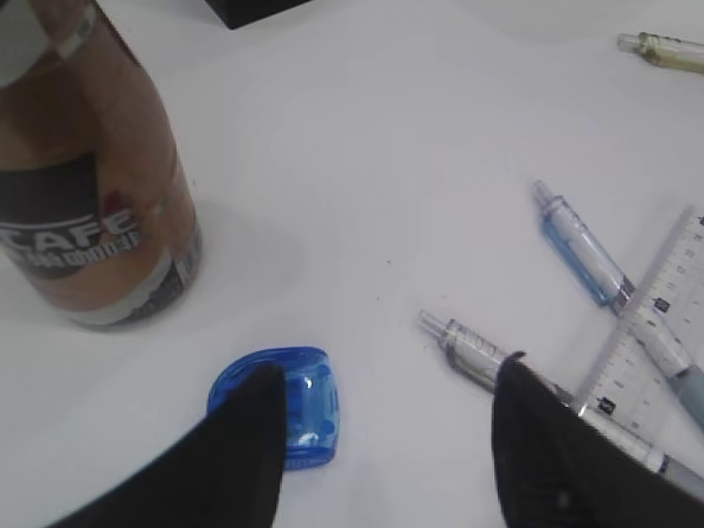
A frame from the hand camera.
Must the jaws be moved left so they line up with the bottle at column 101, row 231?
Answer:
Yes.
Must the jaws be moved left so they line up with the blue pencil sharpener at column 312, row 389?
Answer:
Yes.
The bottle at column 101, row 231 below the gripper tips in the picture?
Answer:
No.
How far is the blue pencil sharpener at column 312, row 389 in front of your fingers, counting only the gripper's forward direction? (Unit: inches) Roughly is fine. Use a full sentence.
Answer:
Along where the gripper points, the separation between its tips and the blue pencil sharpener at column 312, row 389 is 2 in.
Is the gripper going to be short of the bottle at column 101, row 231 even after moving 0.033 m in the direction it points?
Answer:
Yes.
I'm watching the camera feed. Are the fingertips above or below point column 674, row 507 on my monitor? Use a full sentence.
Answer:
The fingertips appear above point column 674, row 507 in the photo.
